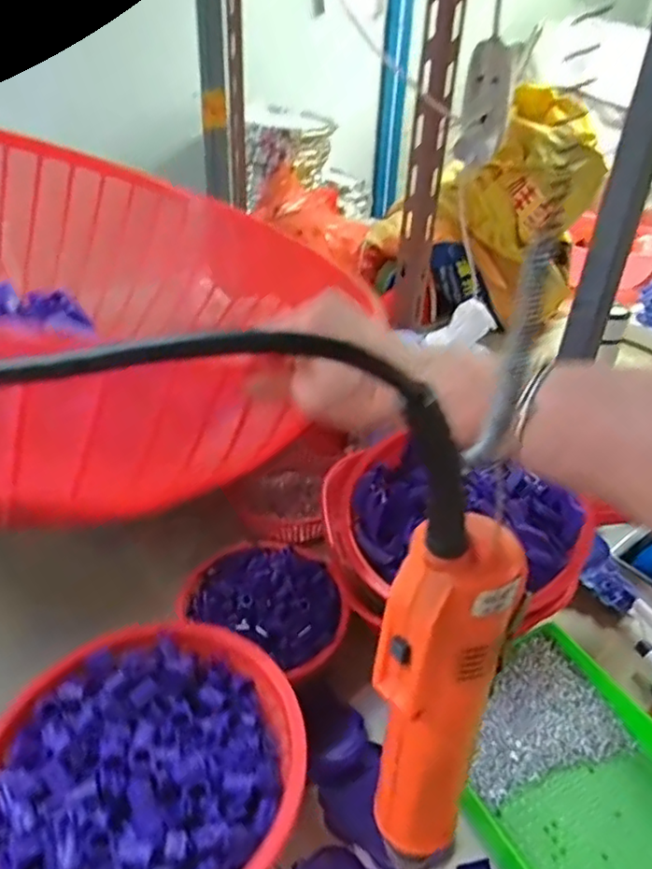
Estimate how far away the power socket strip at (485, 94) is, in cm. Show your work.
Edge pixels: (498, 37), (474, 167)
True size ≈ 14.4 cm
Size in pixels = √((498 − 474)² + (167 − 37)²) = 132 px
Focal length ≈ 630 px
Distance from the camera = focal length × true size / size in pixels = 630 × 14.4 / 132 = 68.7 cm
